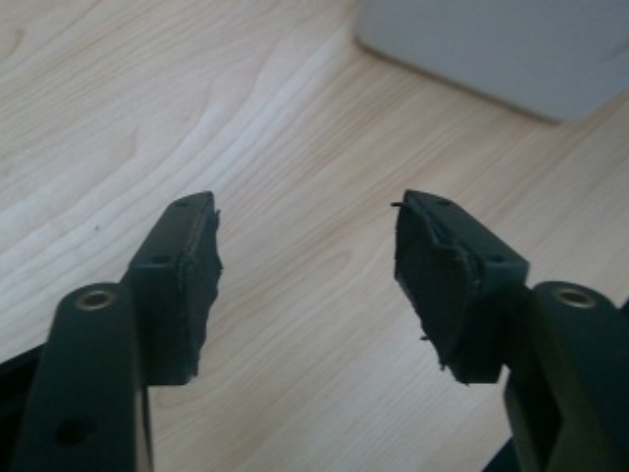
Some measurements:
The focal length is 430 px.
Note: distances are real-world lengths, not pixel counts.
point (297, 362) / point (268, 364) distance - 1.5 cm
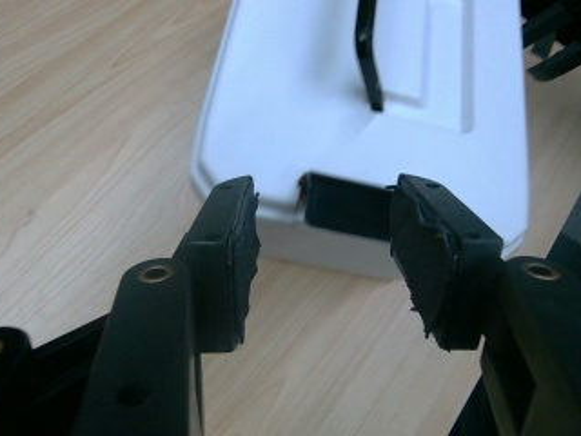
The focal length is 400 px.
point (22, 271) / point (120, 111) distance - 15.0 cm
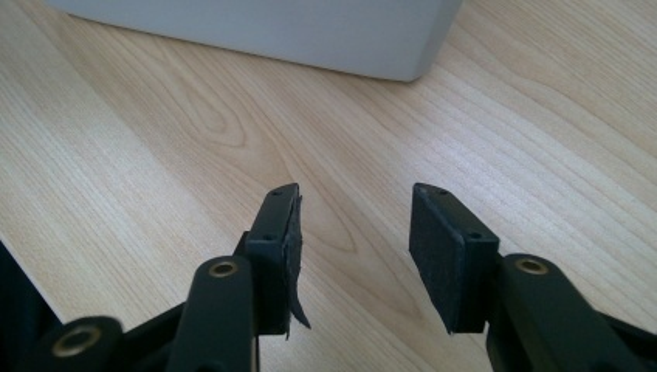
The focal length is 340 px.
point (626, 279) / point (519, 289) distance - 13.1 cm
